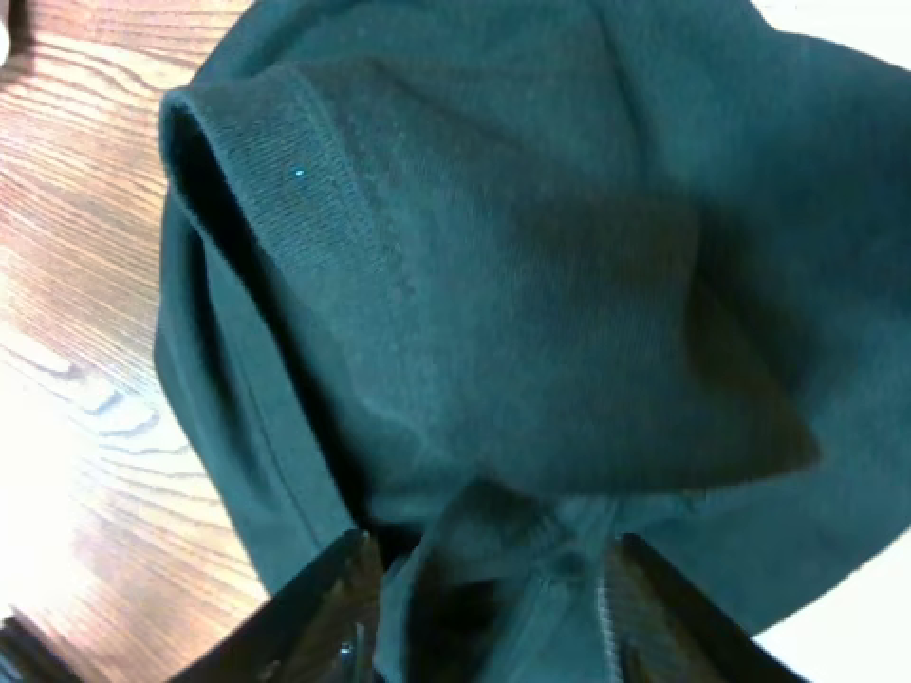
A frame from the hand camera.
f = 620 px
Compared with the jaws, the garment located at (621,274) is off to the right.
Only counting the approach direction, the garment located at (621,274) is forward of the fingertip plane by 0.046m.
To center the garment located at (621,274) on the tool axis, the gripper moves 0.027m to the right and 0.032m up.
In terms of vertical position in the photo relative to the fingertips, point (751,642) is further down.
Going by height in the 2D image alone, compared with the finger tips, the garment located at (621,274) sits higher.
